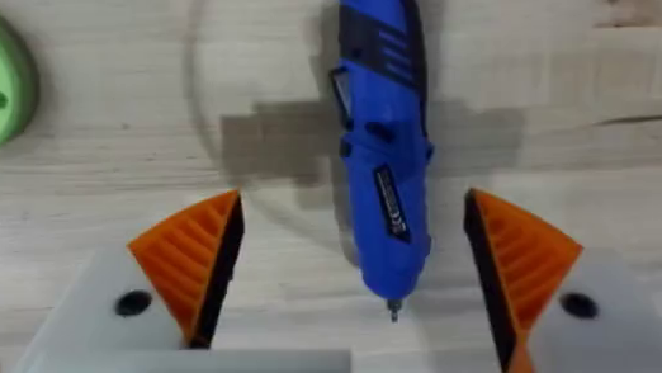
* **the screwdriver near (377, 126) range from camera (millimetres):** 250
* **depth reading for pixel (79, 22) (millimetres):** 260
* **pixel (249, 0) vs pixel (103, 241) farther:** pixel (103, 241)
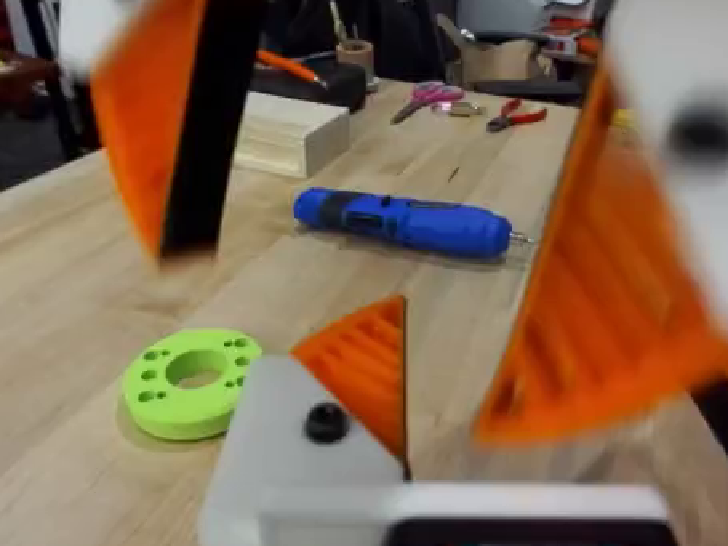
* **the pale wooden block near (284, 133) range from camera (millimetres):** 666
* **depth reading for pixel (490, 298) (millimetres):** 479
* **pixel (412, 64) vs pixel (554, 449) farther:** pixel (412, 64)
